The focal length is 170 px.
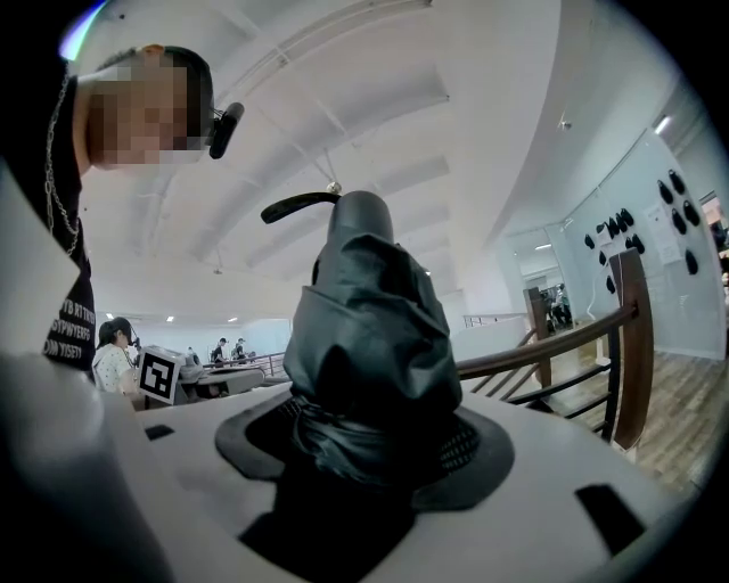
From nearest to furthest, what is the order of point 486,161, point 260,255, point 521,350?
point 521,350, point 486,161, point 260,255

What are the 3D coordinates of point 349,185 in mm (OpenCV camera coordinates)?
(-276, -1902, 2684)

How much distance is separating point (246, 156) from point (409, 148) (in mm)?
2268

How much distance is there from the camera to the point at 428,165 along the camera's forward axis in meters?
2.462

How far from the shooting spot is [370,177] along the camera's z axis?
8.405 ft

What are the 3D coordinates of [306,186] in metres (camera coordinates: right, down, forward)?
(-0.925, -1.736, 2.411)

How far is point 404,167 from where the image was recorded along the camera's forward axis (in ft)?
8.114

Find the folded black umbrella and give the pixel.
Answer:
(370, 319)

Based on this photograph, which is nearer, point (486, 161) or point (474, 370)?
point (474, 370)

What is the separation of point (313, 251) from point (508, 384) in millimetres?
4700

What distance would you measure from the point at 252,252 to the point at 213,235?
46.03 inches

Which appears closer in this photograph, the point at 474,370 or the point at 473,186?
the point at 474,370

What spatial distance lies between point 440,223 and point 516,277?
2280 mm

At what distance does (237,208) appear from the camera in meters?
2.334

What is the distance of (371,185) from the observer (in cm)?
277.4

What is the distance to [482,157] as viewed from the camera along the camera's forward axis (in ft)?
4.397

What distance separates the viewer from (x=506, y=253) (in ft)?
8.137

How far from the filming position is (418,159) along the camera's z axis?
2.325 metres
